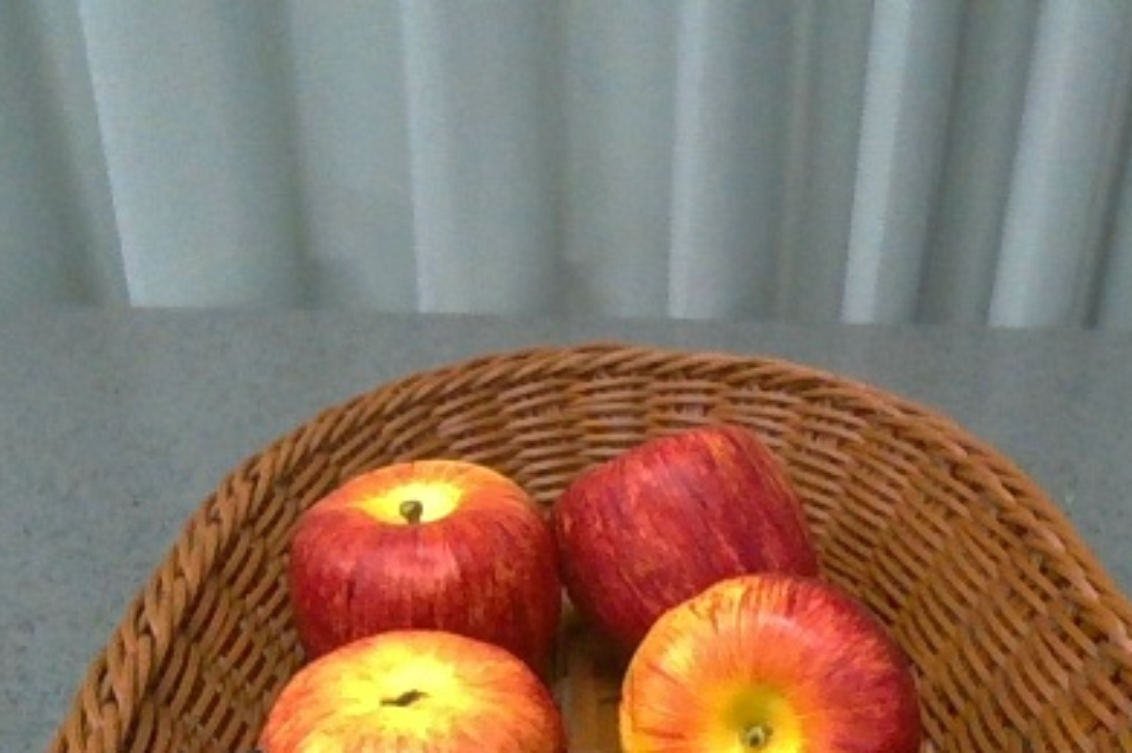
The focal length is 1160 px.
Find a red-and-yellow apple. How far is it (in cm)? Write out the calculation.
Pixel: (684, 511)
Edge pixels: (563, 575), (789, 484)
Size in pixels = sqrt((789 - 563)^2 + (575 - 484)^2) = 244 px
True size: about 6.6 cm
Depth = focal length * true size / size in pixels = 1160 * 6.6 / 244 = 31.4 cm
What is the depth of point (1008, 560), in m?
0.322
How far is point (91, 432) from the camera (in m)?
0.508
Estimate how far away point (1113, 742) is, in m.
0.260
